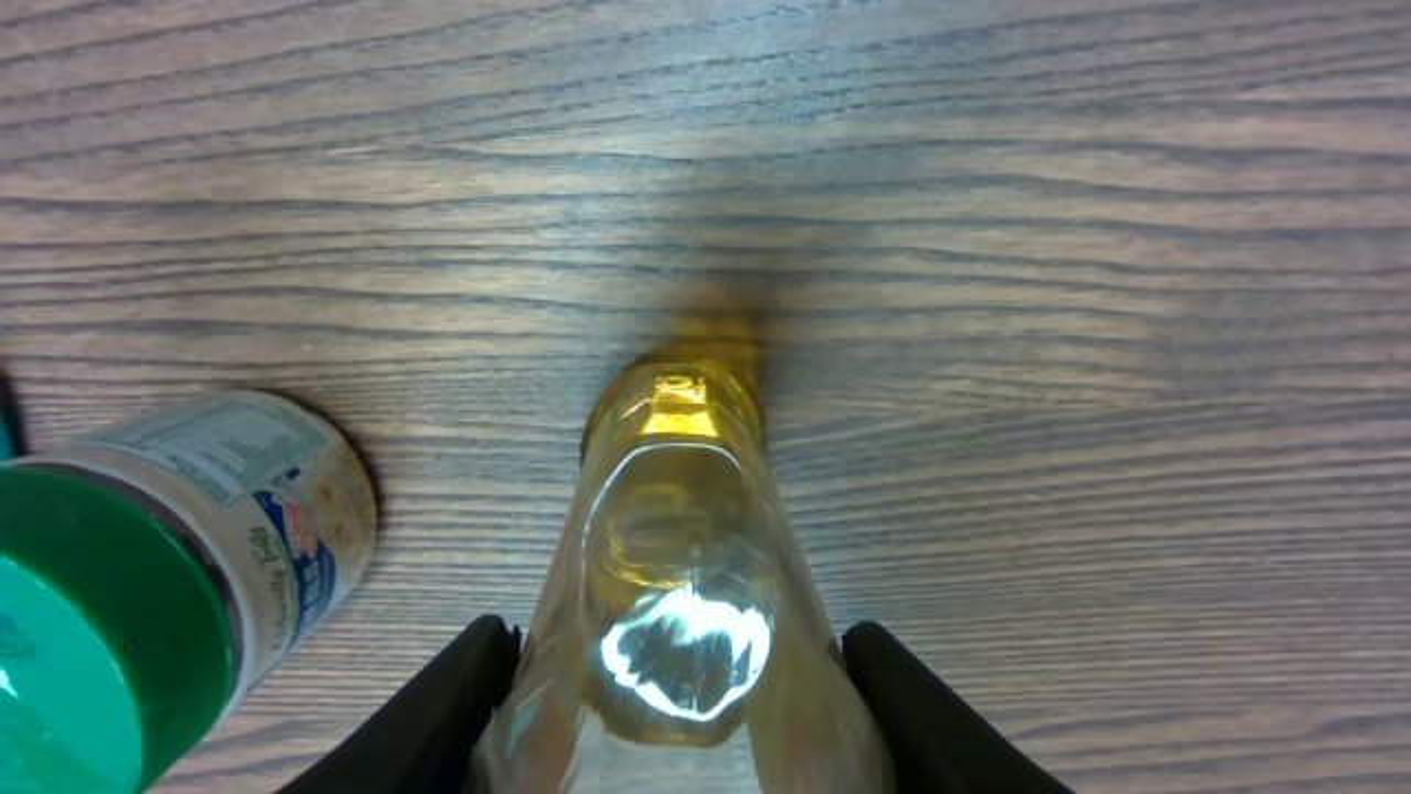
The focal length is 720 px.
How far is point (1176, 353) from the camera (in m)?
0.174
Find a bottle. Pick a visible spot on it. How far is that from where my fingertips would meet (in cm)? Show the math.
Where the fingertips would meet: at (697, 656), depth: about 9.5 cm
Bottle: at (188, 526), depth: about 13.5 cm
Ahead = object depth - fingertip depth = 13.5 - 9.5 = 4.0 cm
Right of the fingertips: about -9.7 cm
Down from the fingertips: about -1.0 cm
Total distance = sqrt(ahead^2 + right^2 + down^2) = sqrt(4.0^2 + (-9.7)^2 + (-1.0)^2) = 10.5 cm
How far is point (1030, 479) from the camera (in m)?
0.185
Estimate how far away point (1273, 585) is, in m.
0.188
